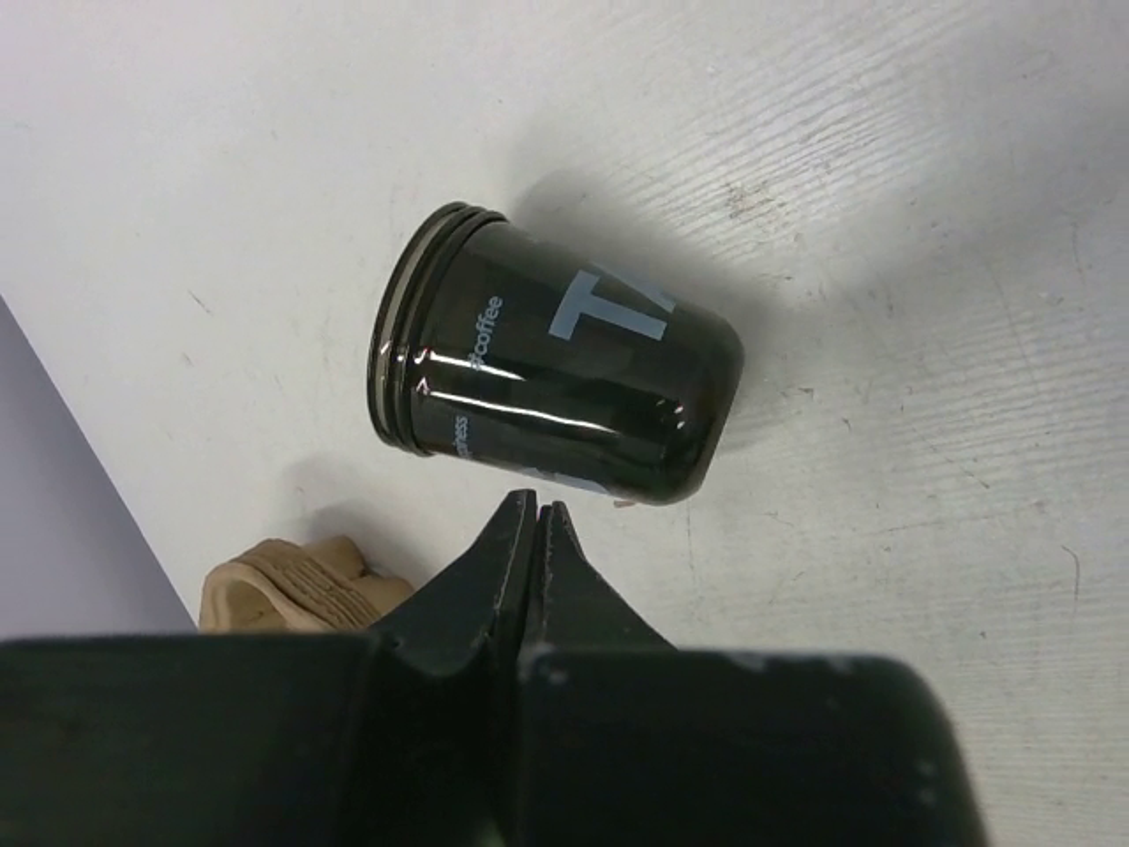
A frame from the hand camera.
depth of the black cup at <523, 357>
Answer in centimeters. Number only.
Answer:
19.7
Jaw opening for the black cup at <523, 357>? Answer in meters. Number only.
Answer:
0.067
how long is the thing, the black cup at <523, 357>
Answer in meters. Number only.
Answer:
0.106
